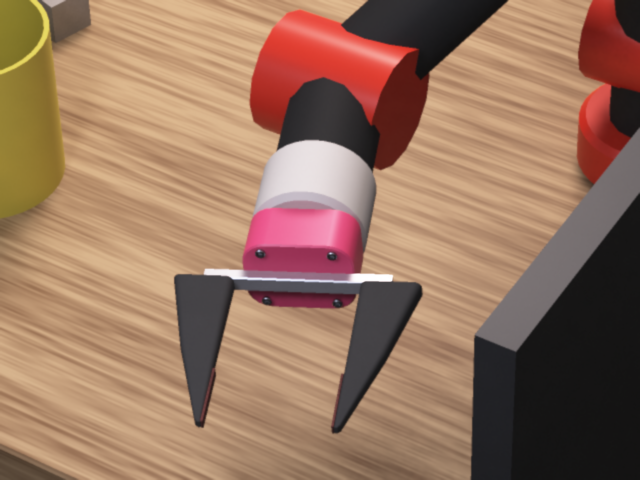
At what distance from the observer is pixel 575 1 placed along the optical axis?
1.652m

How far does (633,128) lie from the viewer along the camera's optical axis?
1492 millimetres

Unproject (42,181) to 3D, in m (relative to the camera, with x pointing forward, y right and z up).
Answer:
(1.512, -0.162, 0.034)

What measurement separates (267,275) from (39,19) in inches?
13.36

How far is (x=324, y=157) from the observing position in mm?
1239

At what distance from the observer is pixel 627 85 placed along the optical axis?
1.467m

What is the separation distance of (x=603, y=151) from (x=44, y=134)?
32.3cm

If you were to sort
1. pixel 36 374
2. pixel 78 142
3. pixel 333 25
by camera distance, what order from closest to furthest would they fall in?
pixel 333 25, pixel 36 374, pixel 78 142

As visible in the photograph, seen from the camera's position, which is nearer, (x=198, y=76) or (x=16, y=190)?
(x=16, y=190)

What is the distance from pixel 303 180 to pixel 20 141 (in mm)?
303

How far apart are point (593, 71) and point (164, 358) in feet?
0.965

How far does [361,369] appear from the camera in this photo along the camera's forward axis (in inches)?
45.88

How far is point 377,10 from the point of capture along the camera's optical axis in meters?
1.306

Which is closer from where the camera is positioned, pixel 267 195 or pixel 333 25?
pixel 267 195

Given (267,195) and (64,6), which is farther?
(64,6)

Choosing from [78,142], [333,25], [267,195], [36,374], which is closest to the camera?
[267,195]

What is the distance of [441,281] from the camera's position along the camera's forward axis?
4.800 feet

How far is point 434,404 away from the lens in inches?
54.82

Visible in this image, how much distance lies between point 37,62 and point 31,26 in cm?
5.3

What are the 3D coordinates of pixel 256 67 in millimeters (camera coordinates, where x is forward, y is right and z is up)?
(1304, -32, 87)

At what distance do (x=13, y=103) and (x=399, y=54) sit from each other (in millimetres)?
274

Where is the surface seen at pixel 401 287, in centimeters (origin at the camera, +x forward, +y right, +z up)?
(120.0, 3.8, -2.2)

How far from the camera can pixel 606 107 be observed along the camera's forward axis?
4.982 ft
